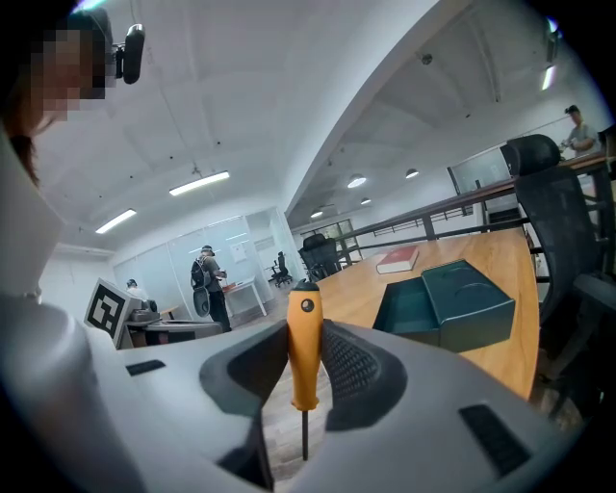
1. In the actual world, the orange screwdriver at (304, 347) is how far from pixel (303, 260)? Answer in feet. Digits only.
6.1
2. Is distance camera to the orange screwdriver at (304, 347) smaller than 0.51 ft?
yep
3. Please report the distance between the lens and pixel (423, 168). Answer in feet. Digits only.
13.1
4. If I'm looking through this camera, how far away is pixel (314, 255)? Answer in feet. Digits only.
6.2
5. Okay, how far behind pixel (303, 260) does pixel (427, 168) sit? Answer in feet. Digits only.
6.2
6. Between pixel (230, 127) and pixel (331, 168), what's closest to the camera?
pixel (230, 127)
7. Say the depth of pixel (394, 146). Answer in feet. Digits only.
12.7
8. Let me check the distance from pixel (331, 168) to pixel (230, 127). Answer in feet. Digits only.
10.4
